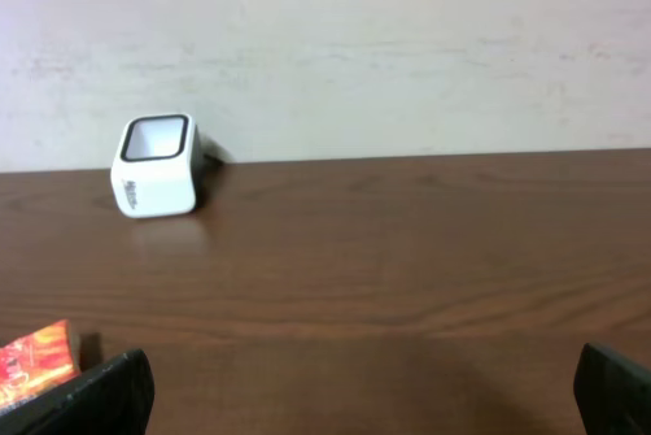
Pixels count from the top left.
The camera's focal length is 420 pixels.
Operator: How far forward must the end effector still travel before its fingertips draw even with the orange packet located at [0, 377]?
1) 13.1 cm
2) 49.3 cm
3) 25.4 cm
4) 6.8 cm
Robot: 1
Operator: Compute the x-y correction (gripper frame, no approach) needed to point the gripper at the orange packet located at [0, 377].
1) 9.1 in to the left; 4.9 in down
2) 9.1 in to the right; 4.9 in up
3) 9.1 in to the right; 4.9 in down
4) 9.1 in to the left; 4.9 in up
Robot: 1
